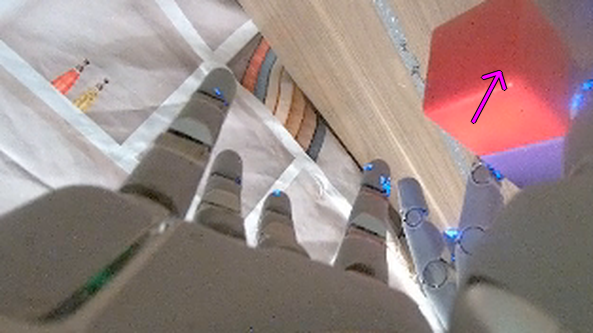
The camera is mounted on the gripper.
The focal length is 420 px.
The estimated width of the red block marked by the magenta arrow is 56 mm.
